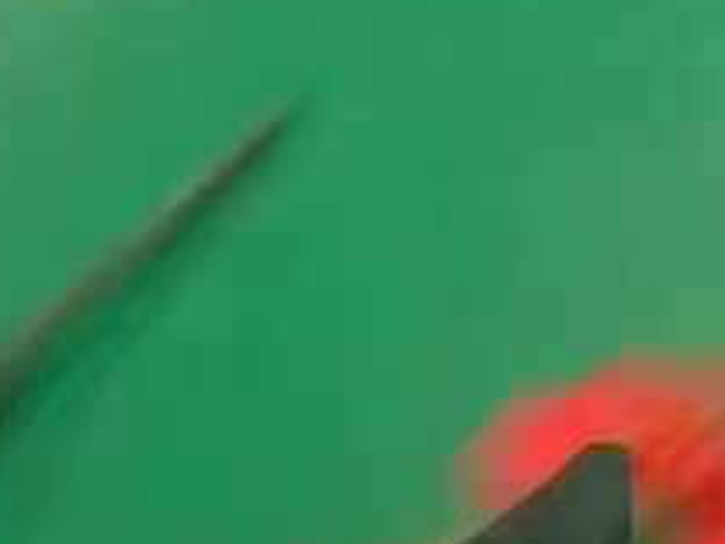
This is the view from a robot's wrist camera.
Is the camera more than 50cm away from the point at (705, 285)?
No.
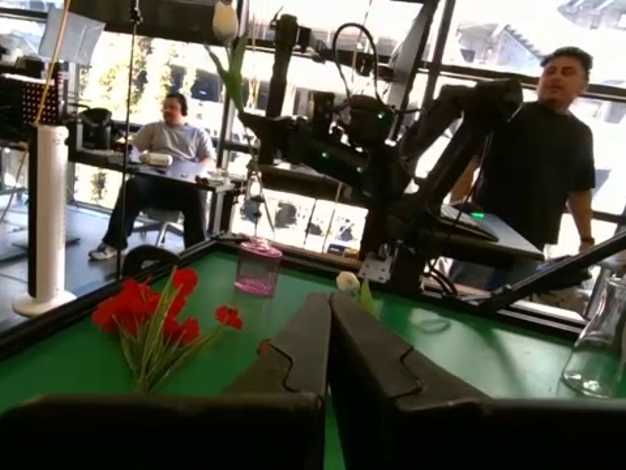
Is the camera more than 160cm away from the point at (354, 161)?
No.
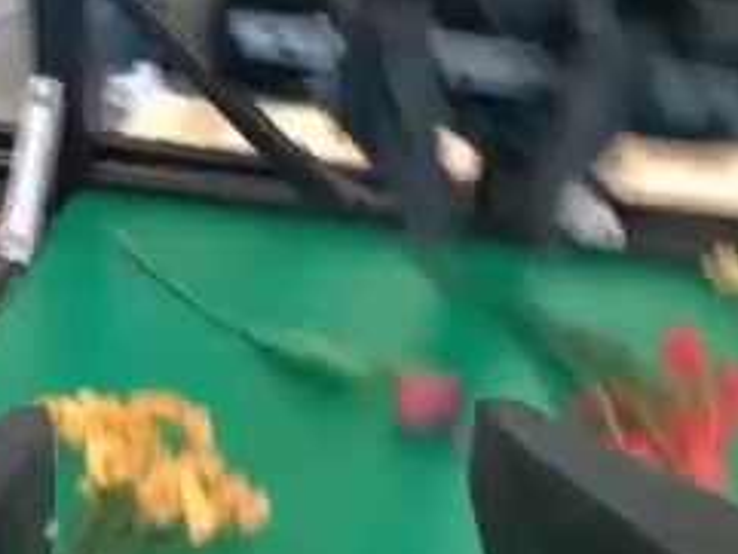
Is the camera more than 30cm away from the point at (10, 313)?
Yes.
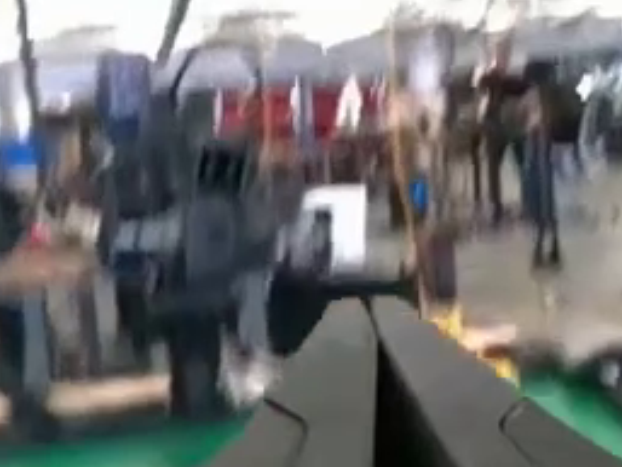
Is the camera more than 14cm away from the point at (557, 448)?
No.
